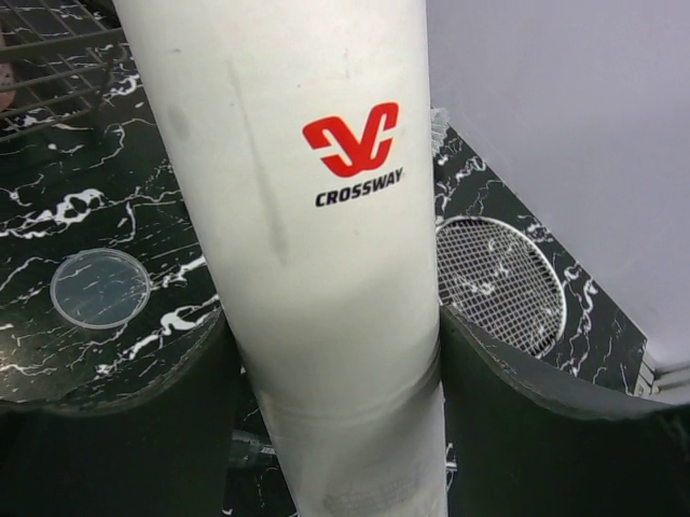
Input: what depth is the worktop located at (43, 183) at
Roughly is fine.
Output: 34cm.
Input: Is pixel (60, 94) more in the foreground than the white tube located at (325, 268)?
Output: No.
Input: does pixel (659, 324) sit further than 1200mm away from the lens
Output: No.
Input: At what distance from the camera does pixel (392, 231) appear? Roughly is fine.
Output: 9cm.
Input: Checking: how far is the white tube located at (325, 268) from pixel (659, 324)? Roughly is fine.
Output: 72cm.
